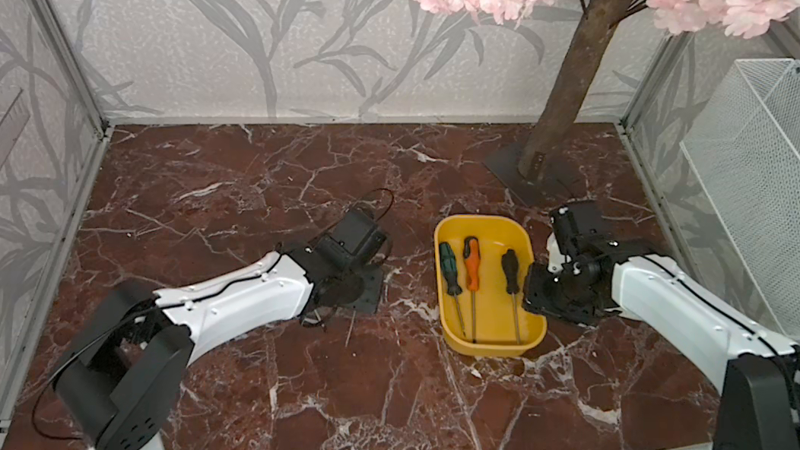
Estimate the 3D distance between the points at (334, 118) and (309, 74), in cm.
12.9
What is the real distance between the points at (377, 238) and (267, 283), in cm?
18.5
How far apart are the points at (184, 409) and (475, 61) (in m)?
0.843
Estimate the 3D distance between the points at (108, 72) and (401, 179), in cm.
64.6
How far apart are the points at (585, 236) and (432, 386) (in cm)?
34.1
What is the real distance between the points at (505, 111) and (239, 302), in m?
0.899
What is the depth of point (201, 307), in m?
0.511
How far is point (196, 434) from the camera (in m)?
0.823
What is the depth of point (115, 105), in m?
1.233
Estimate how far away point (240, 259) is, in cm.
101.5
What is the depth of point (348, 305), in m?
0.801
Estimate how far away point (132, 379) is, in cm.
45.7
